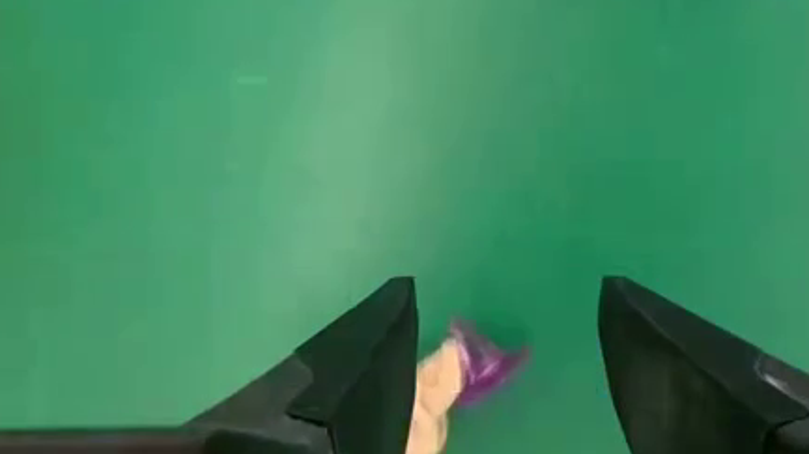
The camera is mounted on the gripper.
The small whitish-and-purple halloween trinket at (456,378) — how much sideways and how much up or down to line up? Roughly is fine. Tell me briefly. About 0.01 m to the left and 0.04 m down.
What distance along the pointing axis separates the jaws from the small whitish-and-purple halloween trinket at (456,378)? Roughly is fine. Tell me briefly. The small whitish-and-purple halloween trinket at (456,378): 0.03 m.
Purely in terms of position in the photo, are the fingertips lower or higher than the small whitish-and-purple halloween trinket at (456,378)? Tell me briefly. The fingertips are higher in the photo.
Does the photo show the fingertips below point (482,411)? No.
